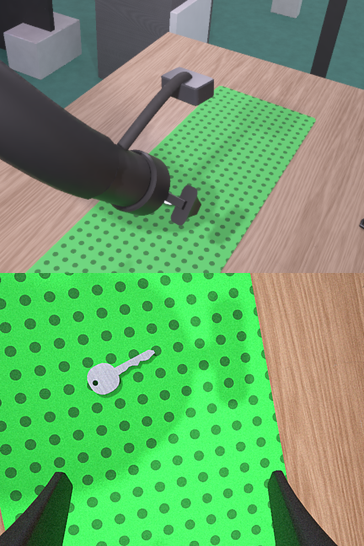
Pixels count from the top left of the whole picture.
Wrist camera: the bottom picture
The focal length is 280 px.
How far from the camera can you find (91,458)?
8.03 inches

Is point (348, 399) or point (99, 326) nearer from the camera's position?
point (99, 326)

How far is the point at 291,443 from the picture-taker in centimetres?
22.4

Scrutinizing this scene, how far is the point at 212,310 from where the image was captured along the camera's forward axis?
213 millimetres

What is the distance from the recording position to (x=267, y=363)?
0.220m

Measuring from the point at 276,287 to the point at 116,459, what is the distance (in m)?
0.179

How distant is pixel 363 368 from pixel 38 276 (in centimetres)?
25.7

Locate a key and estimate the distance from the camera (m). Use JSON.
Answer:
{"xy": [112, 373], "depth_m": 0.201}

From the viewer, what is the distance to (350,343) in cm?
22.9

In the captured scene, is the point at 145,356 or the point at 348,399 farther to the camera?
the point at 348,399

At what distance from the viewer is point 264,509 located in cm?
22.0

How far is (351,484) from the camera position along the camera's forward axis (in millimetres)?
231

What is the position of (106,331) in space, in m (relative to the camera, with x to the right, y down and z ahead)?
(-0.054, -0.056, 0.204)

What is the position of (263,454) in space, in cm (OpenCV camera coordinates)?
(6.3, 3.5, 22.0)

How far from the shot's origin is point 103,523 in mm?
206

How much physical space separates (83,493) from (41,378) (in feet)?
0.284

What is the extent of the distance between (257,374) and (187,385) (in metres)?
0.055
